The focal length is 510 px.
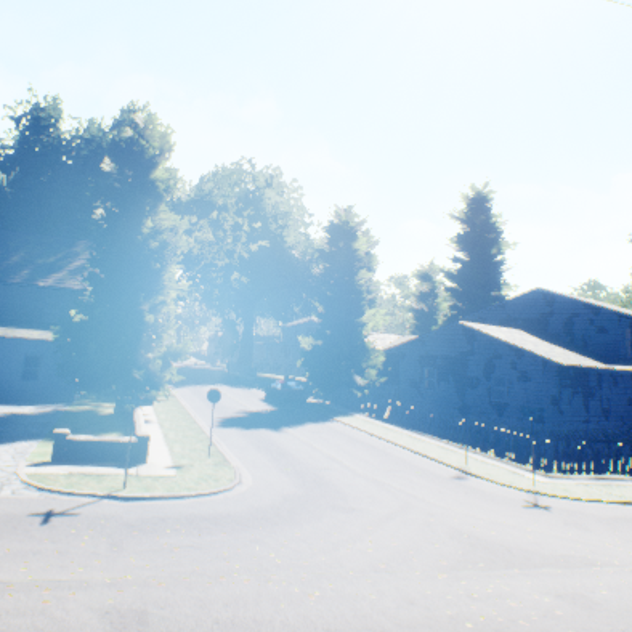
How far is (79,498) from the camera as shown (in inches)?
504

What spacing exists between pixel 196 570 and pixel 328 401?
33.4 meters

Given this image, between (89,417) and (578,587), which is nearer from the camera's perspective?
(578,587)

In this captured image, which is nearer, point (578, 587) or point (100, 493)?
point (578, 587)

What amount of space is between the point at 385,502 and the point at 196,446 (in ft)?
25.8

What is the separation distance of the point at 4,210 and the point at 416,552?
4192cm

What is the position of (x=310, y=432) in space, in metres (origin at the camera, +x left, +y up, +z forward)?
(0.43, -5.65, 26.98)

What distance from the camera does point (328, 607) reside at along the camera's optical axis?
907 centimetres

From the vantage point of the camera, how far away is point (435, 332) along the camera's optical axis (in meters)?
36.5

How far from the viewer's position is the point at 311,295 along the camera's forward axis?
7502 cm

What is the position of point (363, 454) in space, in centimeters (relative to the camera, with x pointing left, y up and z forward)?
(-180, -551, 2244)

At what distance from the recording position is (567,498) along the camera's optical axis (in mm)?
18413

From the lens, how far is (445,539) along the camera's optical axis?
13.0 m

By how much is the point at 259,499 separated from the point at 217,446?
6.43 meters

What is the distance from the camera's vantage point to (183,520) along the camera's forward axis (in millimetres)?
12173

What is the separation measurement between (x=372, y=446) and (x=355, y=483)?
7.42 m

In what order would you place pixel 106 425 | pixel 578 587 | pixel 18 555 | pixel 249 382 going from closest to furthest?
1. pixel 18 555
2. pixel 578 587
3. pixel 106 425
4. pixel 249 382

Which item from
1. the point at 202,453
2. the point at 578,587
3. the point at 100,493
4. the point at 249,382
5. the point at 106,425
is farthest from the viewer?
the point at 249,382

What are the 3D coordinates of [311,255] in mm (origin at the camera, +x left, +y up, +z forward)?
(768, 8543, 70402)

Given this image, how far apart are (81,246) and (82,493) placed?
29.7 metres

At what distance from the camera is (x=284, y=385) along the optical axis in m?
38.8

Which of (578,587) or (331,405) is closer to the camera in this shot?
(578,587)

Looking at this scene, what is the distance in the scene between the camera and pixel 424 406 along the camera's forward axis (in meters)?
37.5
